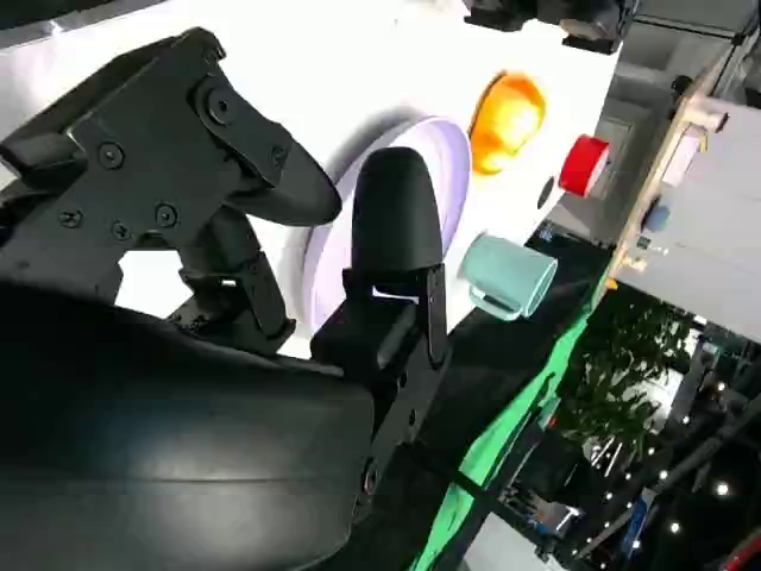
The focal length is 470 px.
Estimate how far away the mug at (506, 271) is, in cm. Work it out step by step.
Real size ≈ 9.1 cm
Edge pixels: (490, 314), (517, 244)
Apparent size = √((517 − 490)² + (314 − 244)²) = 75 px
Depth = focal length × real size / apparent size = 470 × 9.1 / 75 = 57.0 cm
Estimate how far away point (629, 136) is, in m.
1.966
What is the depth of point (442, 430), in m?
0.931
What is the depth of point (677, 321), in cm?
384.2
